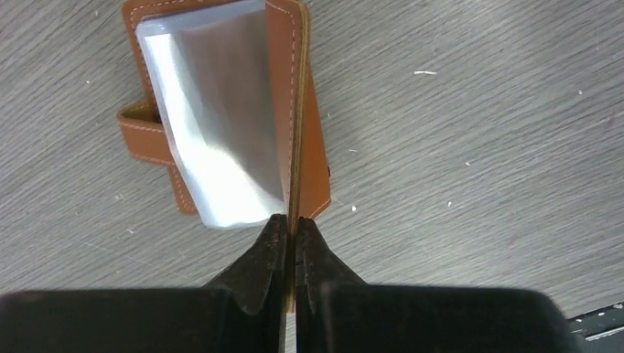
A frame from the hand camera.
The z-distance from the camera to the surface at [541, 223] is 21.1 centimeters.
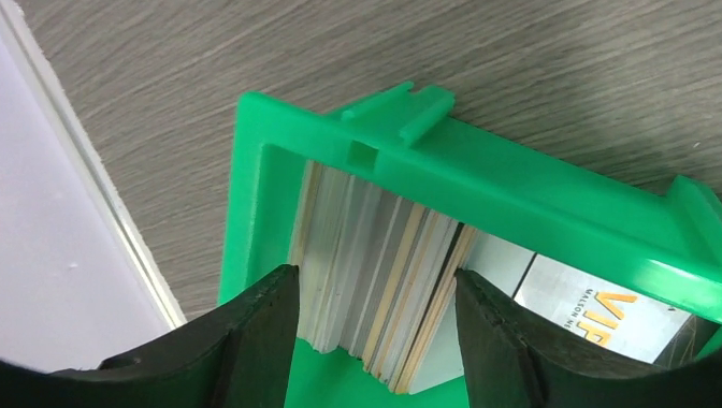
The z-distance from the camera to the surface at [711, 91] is 14.0 centimeters.
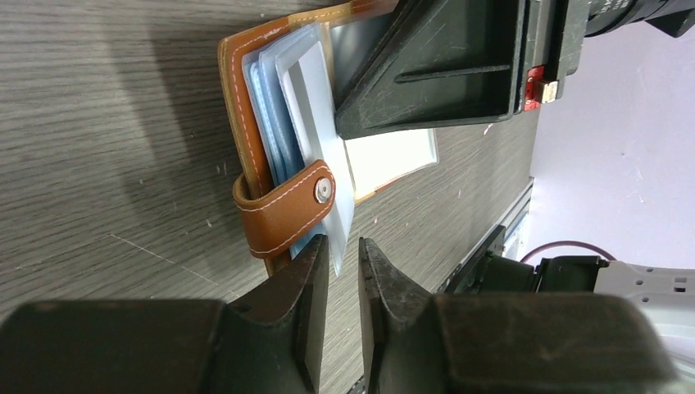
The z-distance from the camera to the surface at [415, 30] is 14.2 centimeters.
